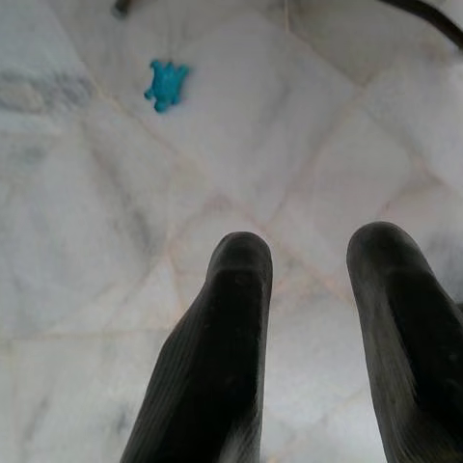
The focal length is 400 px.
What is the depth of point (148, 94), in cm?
69.4
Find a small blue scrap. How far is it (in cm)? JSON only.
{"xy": [169, 76], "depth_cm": 68.1}
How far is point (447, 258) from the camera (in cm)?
62.4
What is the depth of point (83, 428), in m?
0.718
